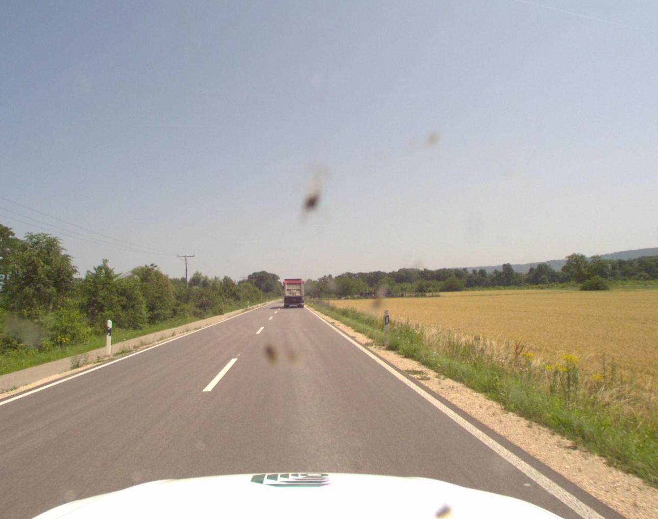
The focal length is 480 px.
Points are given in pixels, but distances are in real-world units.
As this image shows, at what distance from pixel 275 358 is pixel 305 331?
8233 millimetres

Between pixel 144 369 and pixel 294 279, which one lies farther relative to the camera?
pixel 294 279

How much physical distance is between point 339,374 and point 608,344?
1374 centimetres

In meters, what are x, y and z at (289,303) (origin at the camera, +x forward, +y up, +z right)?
(57.62, -5.29, -5.15)

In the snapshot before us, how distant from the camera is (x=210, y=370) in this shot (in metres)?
9.81

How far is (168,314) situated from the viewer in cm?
3362

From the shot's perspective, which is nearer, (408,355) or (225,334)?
(408,355)

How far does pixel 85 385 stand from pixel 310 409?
4930 millimetres

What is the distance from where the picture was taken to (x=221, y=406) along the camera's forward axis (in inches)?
252

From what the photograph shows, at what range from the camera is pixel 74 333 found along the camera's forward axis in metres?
18.3

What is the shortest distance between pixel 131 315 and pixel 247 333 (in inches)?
423

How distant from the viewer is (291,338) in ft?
55.5

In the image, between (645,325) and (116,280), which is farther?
(116,280)

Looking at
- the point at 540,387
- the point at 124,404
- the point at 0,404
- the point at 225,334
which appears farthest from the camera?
the point at 225,334

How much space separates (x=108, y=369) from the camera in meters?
10.7

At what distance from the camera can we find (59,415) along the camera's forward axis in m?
6.26

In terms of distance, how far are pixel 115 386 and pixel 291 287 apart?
49.2 m

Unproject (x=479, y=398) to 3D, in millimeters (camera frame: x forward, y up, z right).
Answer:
(7341, -2104, 2237)

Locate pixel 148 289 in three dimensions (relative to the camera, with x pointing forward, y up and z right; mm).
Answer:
(30852, -2000, -12274)

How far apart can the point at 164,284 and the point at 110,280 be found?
22.3ft

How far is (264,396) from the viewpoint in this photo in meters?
7.08

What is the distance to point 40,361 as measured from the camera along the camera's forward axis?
14.9 meters

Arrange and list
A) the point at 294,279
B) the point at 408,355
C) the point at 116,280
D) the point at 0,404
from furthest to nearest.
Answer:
the point at 294,279, the point at 116,280, the point at 408,355, the point at 0,404
